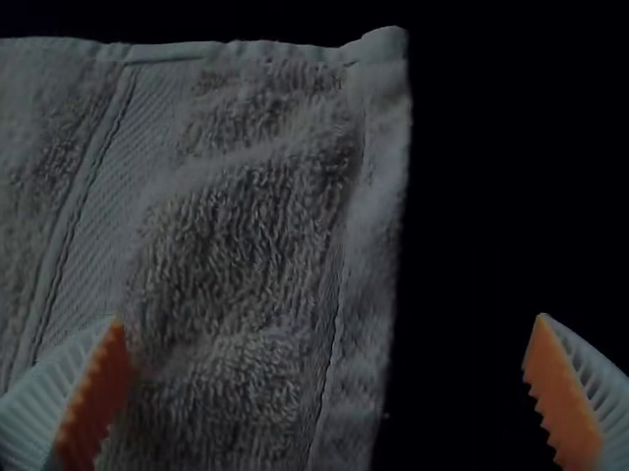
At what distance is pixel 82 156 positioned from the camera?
14.4 centimetres

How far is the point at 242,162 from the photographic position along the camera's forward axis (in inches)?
5.37

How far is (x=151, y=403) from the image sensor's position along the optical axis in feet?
0.369

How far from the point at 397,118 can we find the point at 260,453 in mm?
93

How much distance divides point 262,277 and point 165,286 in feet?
0.076

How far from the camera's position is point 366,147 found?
0.460 ft

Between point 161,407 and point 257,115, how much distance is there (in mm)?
81

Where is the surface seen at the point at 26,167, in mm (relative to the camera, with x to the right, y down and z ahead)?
(-93, -25, 144)

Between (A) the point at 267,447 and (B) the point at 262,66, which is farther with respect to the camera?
(B) the point at 262,66

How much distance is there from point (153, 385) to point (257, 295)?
1.27 inches

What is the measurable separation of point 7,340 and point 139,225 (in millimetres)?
51

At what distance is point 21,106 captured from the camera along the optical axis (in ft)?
0.499

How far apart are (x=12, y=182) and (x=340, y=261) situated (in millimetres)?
104

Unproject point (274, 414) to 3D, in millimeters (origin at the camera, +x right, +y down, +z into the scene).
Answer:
(-10, 37, 114)

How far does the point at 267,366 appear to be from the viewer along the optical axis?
117mm

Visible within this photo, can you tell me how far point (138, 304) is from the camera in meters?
0.121

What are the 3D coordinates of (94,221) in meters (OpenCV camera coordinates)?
(-0.061, -0.007, 0.135)

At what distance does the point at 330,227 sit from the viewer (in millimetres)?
132

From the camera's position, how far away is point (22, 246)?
0.440 feet
